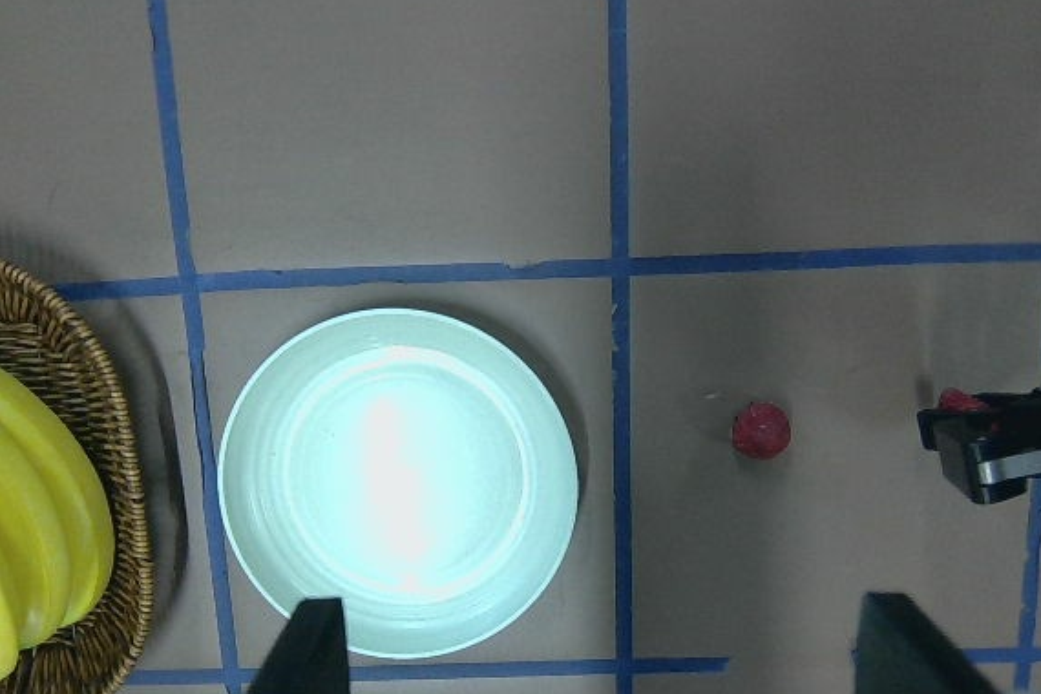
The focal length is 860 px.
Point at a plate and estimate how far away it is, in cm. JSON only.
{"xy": [399, 481], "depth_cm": 48.5}
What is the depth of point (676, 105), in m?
0.448
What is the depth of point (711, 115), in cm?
44.9
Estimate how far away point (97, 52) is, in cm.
44.6
